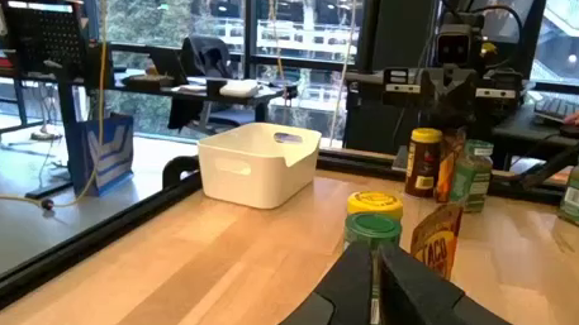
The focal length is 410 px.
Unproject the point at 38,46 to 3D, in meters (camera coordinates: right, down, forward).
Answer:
(-1.348, -0.624, 2.371)

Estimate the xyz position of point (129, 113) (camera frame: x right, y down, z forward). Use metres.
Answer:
(-1.194, -0.366, 3.229)

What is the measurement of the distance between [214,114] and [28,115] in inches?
91.51

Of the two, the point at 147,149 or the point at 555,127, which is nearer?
the point at 555,127

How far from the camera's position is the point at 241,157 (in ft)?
1.895

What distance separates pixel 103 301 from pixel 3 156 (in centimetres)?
374.4

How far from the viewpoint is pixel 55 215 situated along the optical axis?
253.4 cm

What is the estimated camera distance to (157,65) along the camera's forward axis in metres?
2.643

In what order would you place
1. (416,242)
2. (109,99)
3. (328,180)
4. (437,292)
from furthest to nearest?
(109,99) > (328,180) > (416,242) > (437,292)

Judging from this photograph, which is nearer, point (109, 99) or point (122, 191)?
point (122, 191)

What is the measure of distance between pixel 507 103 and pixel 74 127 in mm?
2863

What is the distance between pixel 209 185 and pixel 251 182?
0.072m

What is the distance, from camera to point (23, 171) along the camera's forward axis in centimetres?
316.7

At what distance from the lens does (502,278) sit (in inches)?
16.97

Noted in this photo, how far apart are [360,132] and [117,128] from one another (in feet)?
7.386

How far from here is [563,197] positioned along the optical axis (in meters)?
0.602

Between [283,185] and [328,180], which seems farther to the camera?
[328,180]

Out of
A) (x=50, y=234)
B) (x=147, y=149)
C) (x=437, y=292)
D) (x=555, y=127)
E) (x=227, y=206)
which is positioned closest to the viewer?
(x=437, y=292)

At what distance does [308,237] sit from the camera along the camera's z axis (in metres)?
0.515

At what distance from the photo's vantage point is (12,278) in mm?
380

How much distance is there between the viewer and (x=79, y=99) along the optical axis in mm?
2842

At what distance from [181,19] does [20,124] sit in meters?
1.939

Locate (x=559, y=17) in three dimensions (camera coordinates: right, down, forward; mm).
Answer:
(2049, -1110, 3001)
